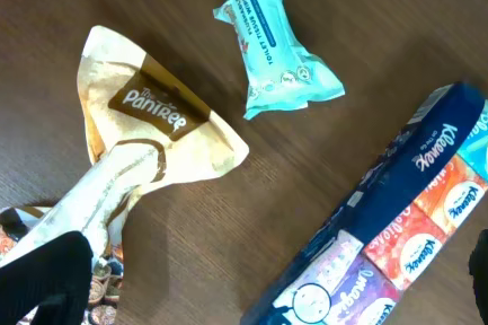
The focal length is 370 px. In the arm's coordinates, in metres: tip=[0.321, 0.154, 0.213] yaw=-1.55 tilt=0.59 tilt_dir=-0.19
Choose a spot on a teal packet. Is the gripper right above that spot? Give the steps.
Teal packet: pixel (291, 78)
Spot straight below the gripper: (259, 192)
Error right in the picture ≈ 0.022 m
Error up in the picture ≈ 0.091 m
Picture right, in the arm's axes = (cos(yaw), sin(yaw)) = (cos(-1.55), sin(-1.55)) = (0.021, -1.000)
Picture up, in the arm's axes = (-sin(yaw), cos(yaw)) = (1.000, 0.021)
Move = error right · picture right + error up · picture up = 0.022 · (0.021, -1.000) + 0.091 · (1.000, 0.021) = (0.091, -0.020) m
Goal = tip + move = (0.321, 0.154) + (0.091, -0.020) = (0.412, 0.134) m
Distance to move = √(0.091² + (-0.020)²) = 0.093 m
Lined up (within 0.02 m)? 0.093 ≥ 0.02, so no
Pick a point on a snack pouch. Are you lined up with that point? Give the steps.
Snack pouch: pixel (163, 143)
Spot straight below the gripper: (259, 192)
Error right in the picture ≈ -0.072 m
Error up in the picture ≈ 0.039 m
Picture right, in the arm's axes = (cos(yaw), sin(yaw)) = (cos(-1.55), sin(-1.55)) = (0.021, -1.000)
Picture up, in the arm's axes = (-sin(yaw), cos(yaw)) = (1.000, 0.021)
Move = error right · picture right + error up · picture up = -0.072 · (0.021, -1.000) + 0.039 · (1.000, 0.021) = (0.037, 0.073) m
Goal = tip + move = (0.321, 0.154) + (0.037, 0.073) = (0.358, 0.227) m
Distance to move = √(0.037² + 0.073²) = 0.082 m
Lined up (within 0.02 m)? 0.082 ≥ 0.02, so no
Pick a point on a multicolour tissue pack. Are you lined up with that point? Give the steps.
Multicolour tissue pack: pixel (374, 246)
Spot straight below the gripper: (259, 192)
Error right in the picture ≈ 0.083 m
Error up in the picture ≈ -0.035 m
Picture right, in the arm's axes = (cos(yaw), sin(yaw)) = (cos(-1.55), sin(-1.55)) = (0.021, -1.000)
Picture up, in the arm's axes = (-sin(yaw), cos(yaw)) = (1.000, 0.021)
Move = error right · picture right + error up · picture up = 0.083 · (0.021, -1.000) + (-0.035) · (1.000, 0.021) = (-0.033, -0.084) m
Goal = tip + move = (0.321, 0.154) + (-0.033, -0.084) = (0.288, 0.070) m
Distance to move = √((-0.033)² + (-0.084)²) = 0.090 m
Lined up (within 0.02 m)? 0.090 ≥ 0.02, so no
